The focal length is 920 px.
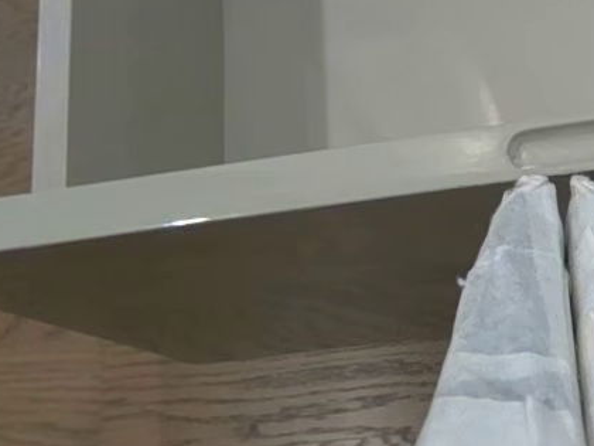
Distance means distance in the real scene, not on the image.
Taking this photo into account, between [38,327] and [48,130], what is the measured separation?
25.77 inches

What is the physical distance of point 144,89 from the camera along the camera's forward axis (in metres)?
0.492

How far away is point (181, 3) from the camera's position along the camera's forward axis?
0.539 m

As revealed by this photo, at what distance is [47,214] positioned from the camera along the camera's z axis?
326 millimetres

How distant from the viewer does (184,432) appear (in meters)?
0.959

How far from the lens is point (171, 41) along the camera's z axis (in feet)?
1.716

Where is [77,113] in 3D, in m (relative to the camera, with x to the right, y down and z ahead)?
(-0.094, -0.047, 0.437)

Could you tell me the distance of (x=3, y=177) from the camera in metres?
1.119

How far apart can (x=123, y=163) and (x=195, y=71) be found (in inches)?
3.96

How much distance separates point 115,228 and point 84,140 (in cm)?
13.5

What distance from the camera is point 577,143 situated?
0.878ft

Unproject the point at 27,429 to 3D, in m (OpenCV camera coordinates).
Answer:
(-0.273, 0.217, 1.024)

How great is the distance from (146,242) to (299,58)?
26.4 cm

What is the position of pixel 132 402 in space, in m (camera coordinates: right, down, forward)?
(-0.163, 0.185, 0.989)

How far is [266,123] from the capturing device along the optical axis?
0.558 metres

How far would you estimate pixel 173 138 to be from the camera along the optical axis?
1.680 ft
